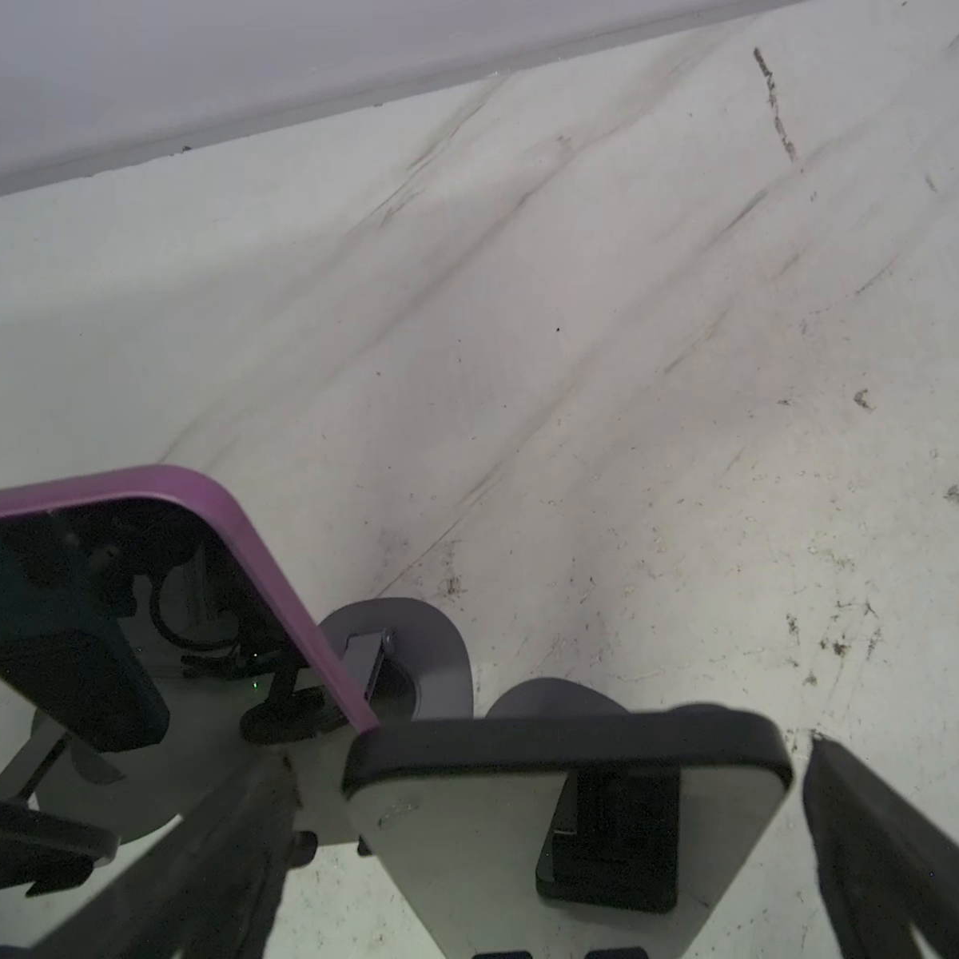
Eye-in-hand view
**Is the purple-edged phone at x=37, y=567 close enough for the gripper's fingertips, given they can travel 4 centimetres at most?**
No.

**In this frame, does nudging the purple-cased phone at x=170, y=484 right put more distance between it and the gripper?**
No.

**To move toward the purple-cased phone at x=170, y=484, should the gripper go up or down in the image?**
Up.

